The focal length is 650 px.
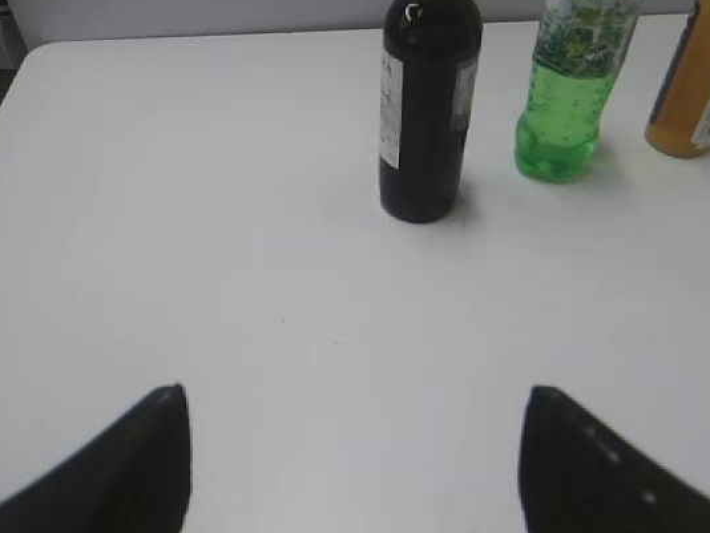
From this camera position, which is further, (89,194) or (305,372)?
(89,194)

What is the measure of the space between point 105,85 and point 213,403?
35.2 cm

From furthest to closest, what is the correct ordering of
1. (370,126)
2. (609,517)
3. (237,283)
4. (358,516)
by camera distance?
(370,126)
(237,283)
(358,516)
(609,517)

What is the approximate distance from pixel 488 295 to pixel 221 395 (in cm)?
17.9

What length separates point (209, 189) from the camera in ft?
1.61

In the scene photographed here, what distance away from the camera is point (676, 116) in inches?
19.60

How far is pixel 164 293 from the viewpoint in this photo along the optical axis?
0.42 metres

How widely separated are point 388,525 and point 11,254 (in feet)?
1.01

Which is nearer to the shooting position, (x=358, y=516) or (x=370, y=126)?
(x=358, y=516)

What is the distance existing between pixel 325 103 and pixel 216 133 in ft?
0.33

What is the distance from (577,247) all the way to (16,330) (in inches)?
14.50

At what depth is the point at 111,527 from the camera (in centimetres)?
8.6

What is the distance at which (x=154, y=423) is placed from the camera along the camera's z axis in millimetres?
101

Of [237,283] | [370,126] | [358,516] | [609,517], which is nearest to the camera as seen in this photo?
[609,517]

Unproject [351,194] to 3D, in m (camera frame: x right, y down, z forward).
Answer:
(-0.003, -0.054, 0.489)

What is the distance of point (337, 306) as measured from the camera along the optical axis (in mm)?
416

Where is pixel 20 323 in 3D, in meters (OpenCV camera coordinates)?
(-0.207, 0.035, 0.403)

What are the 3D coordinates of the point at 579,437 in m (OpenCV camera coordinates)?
(0.033, 0.025, 0.097)

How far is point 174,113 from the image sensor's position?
0.56 metres

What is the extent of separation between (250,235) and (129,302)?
0.305 ft

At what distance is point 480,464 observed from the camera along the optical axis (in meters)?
0.35

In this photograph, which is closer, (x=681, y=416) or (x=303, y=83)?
(x=681, y=416)

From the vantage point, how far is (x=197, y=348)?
1.287 feet
